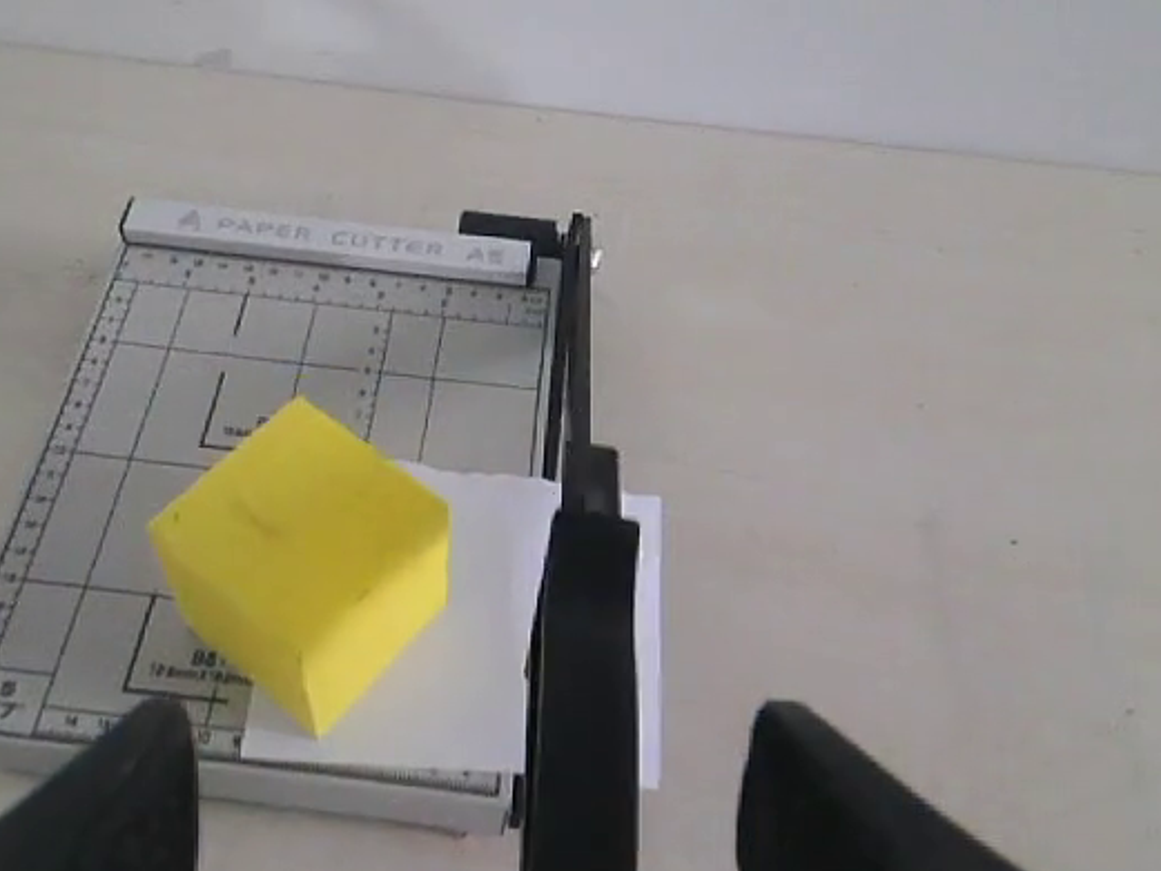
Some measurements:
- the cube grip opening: 0.08 m
